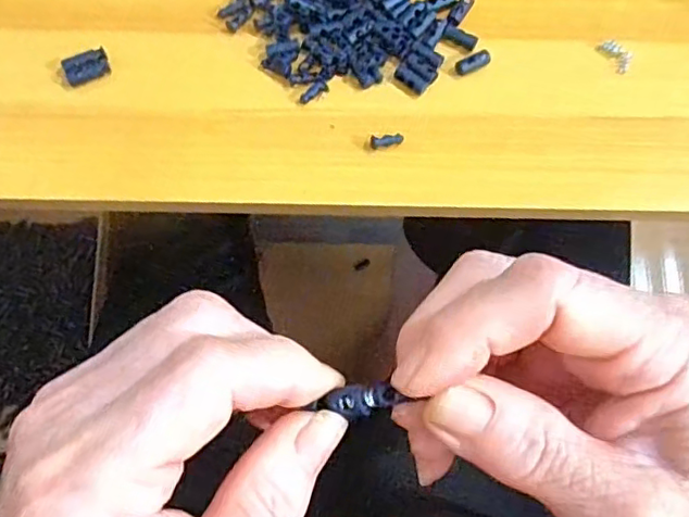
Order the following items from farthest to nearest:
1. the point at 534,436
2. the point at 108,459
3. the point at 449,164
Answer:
1. the point at 449,164
2. the point at 534,436
3. the point at 108,459

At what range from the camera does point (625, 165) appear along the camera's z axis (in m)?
0.335

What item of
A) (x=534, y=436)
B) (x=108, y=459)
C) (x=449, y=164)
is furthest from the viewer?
(x=449, y=164)

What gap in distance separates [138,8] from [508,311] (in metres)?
0.301

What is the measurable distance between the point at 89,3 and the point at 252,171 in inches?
5.60

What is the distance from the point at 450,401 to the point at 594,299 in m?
0.044

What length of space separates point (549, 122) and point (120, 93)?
230 millimetres

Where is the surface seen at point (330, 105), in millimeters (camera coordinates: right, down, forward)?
(-7, -81, 341)

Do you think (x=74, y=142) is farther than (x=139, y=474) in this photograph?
Yes

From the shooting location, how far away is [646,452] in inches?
6.49

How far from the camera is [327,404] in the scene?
17.2cm

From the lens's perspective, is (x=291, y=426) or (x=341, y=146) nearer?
(x=291, y=426)

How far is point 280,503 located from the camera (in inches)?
6.30

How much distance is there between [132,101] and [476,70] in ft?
0.607

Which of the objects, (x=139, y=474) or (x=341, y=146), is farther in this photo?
(x=341, y=146)

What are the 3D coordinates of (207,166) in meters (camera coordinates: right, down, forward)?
(-0.070, -0.047, 0.329)

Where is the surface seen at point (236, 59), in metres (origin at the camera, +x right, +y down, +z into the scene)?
(-0.059, -0.108, 0.349)

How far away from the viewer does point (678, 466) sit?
16.0 cm

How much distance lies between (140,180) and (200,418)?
0.211 metres

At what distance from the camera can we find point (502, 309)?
155 mm

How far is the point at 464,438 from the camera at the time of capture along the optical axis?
163 millimetres

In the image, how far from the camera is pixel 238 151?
0.332m

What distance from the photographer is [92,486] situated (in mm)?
131
